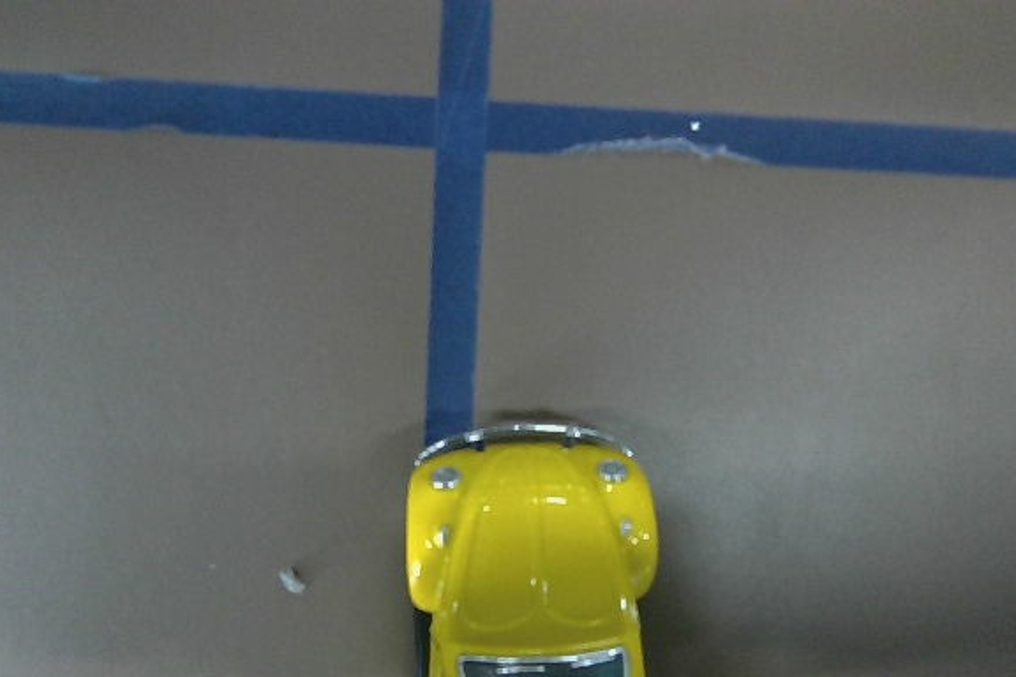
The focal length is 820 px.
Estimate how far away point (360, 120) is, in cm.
16.4
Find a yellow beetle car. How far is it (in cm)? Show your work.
Position in the image: (530, 515)
Opposite edges: (431, 634), (639, 634)
Size in the image = 639 - 431 = 208 px
True size ≈ 3.7 cm
Distance from the camera = focal length × true size / size in the image = 820 × 3.7 / 208 = 14.6 cm
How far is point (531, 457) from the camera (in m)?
0.153
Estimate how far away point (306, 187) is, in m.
0.164
